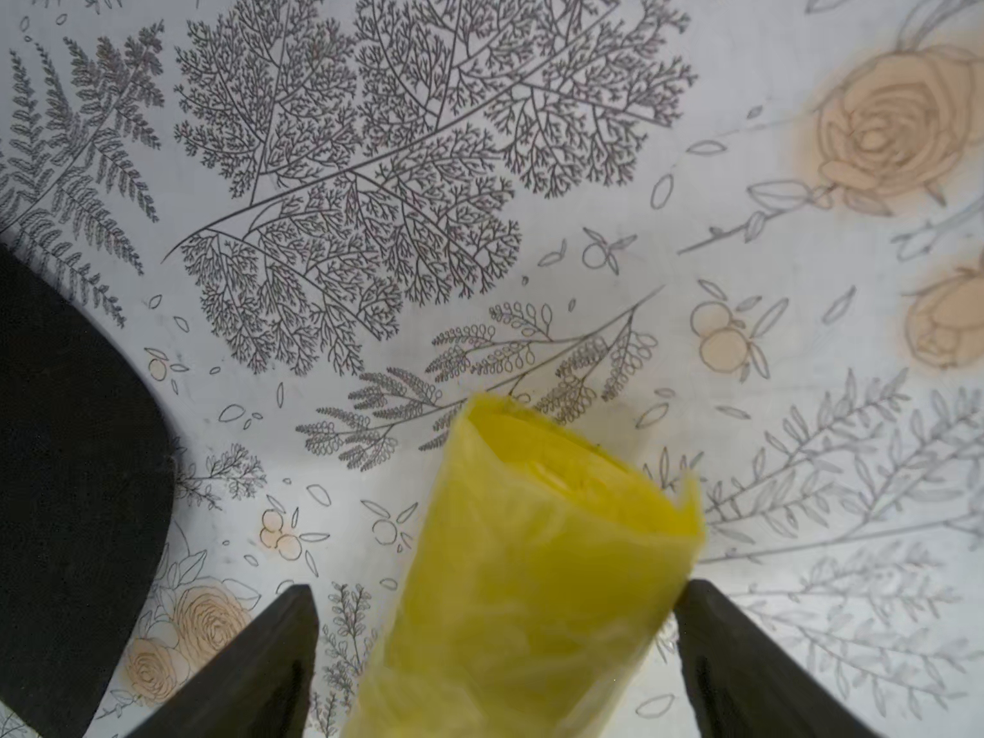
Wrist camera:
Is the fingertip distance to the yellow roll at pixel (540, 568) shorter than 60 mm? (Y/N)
Y.
